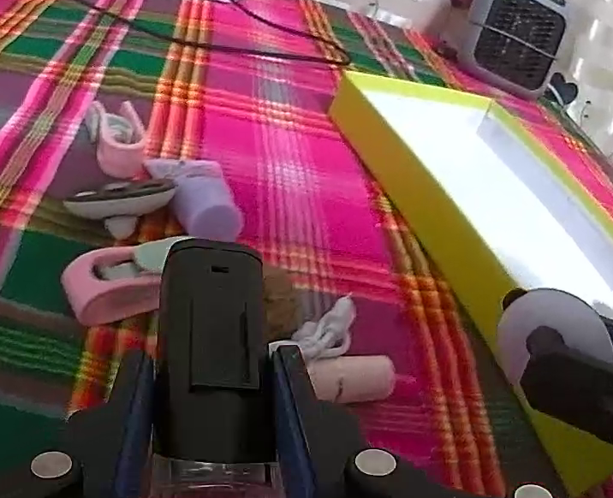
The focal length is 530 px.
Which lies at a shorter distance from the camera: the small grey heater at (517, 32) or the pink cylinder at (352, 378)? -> pink cylinder
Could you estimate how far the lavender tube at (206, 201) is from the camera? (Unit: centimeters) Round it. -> 21
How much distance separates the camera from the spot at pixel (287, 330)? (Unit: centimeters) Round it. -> 18
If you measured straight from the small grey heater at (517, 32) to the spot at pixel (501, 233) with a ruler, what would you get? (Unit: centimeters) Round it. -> 33
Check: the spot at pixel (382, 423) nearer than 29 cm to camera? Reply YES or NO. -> YES
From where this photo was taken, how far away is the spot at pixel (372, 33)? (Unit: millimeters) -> 557
